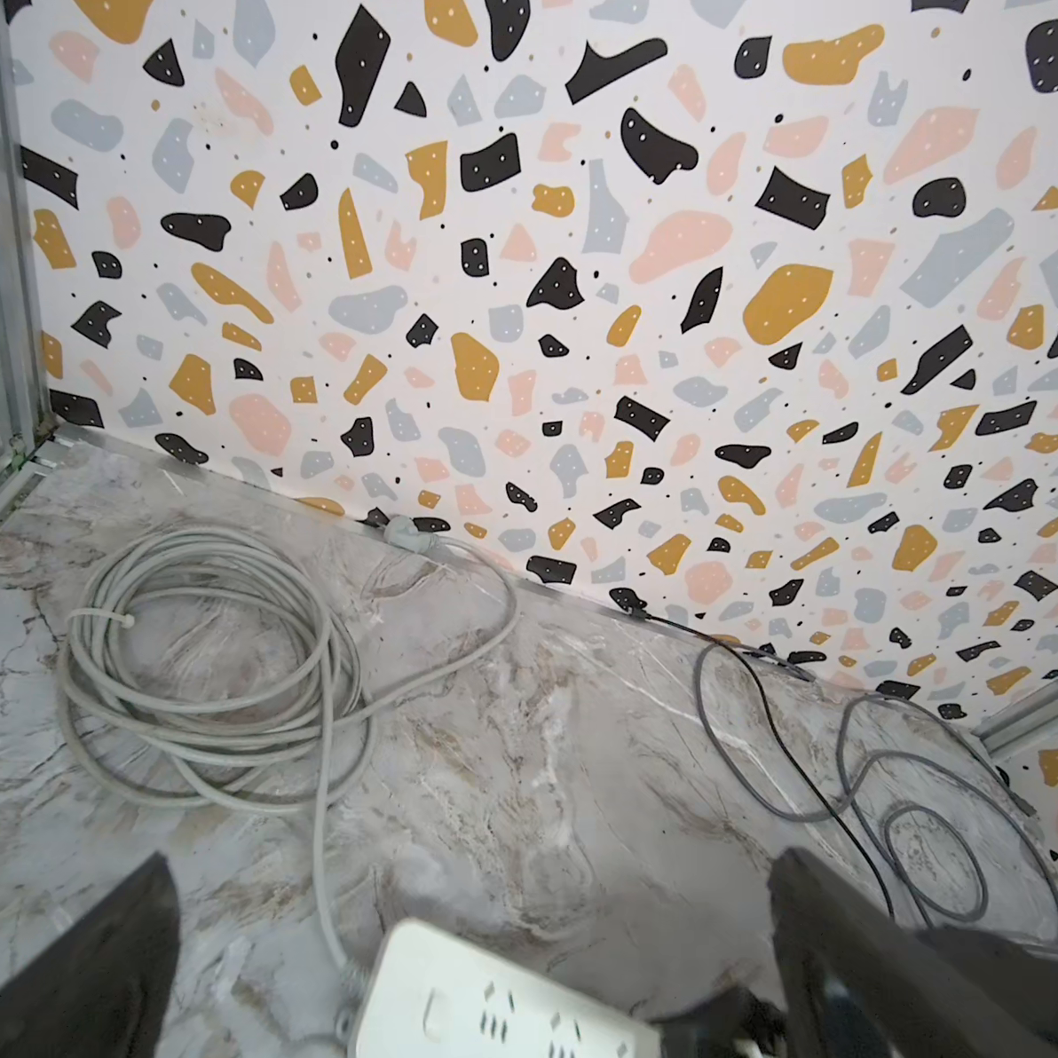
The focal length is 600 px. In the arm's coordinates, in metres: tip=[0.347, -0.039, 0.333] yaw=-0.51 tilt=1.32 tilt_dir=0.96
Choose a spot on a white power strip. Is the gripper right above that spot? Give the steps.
White power strip: at (449, 1004)
Going straight down, the gripper lands: below the image
Offset right in the image ≈ 0.105 m
Offset up in the image ≈ 0.053 m
Image right, in the arm's axes = (cos(yaw), sin(yaw)) = (cos(-0.51), sin(-0.51)) = (0.873, -0.488)
Image up, in the arm's axes = (-sin(yaw), cos(yaw)) = (0.488, 0.873)
Move = offset right × image right + offset up × image up = 0.105 × (0.873, -0.488) + 0.053 × (0.488, 0.873) = (0.118, -0.005) m
Goal = tip + move = (0.347, -0.039) + (0.118, -0.005) = (0.465, -0.044) m
Distance to move = √(0.118² + (-0.005)²) = 0.118 m
Lined up (within 0.02 m)? 0.118 ≥ 0.02, so no
